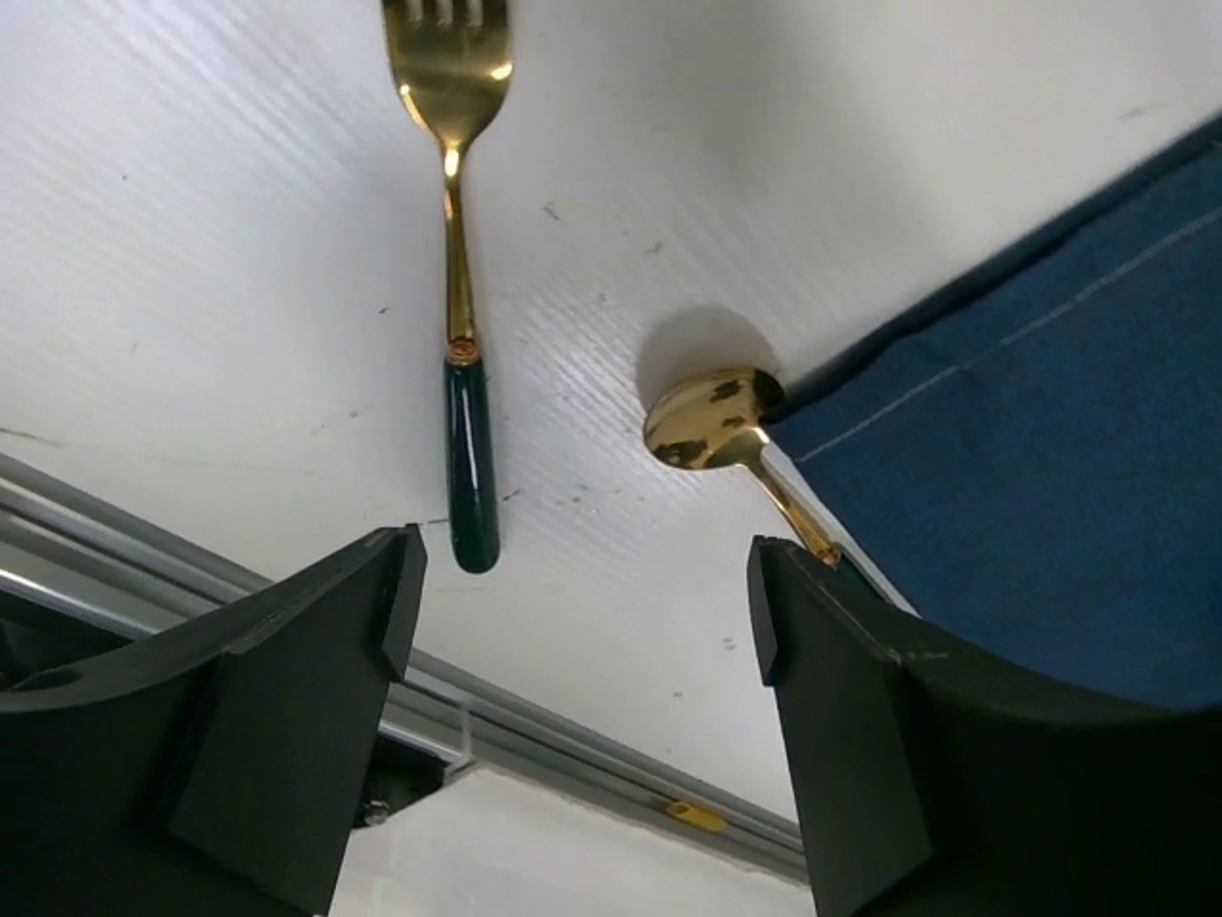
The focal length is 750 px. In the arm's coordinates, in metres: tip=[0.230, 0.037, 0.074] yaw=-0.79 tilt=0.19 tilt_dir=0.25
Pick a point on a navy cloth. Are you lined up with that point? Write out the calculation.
Navy cloth: at (1016, 453)
Spot straight below the gripper: (565, 362)
Offset right in the picture ≈ 0.137 m
Offset up in the picture ≈ -0.037 m
Picture right, in the arm's axes = (cos(yaw), sin(yaw)) = (cos(-0.79), sin(-0.79)) = (0.704, -0.710)
Picture up, in the arm's axes = (-sin(yaw), cos(yaw)) = (0.710, 0.704)
Move = offset right × picture right + offset up × picture up = 0.137 × (0.704, -0.710) + (-0.037) × (0.710, 0.704) = (0.070, -0.123) m
New position = tip + move = (0.230, 0.037) + (0.070, -0.123) = (0.300, -0.086) m
Distance to move = √(0.070² + (-0.123)²) = 0.142 m
Lined up (within 0.02 m)? 0.142 ≥ 0.02, so no
